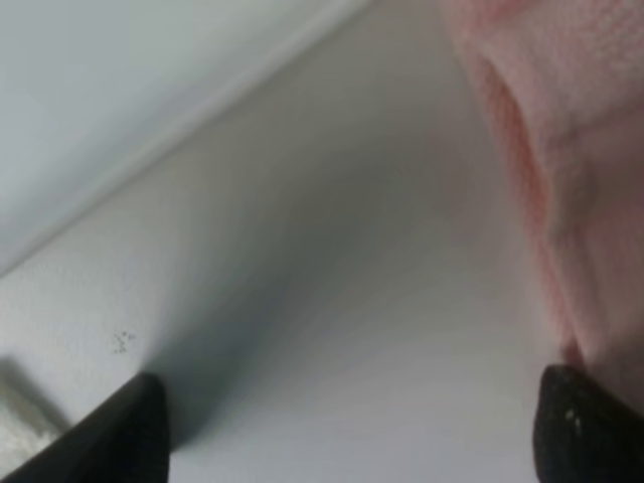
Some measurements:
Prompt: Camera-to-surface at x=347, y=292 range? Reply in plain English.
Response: The photo places the surface at x=347, y=292 at a depth of 11.6 cm.

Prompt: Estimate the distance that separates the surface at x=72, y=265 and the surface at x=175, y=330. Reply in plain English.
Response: From the surface at x=72, y=265 to the surface at x=175, y=330 it is 2.2 cm.

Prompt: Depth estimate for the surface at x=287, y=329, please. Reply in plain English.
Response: From the lens, the surface at x=287, y=329 is about 11.7 cm away.

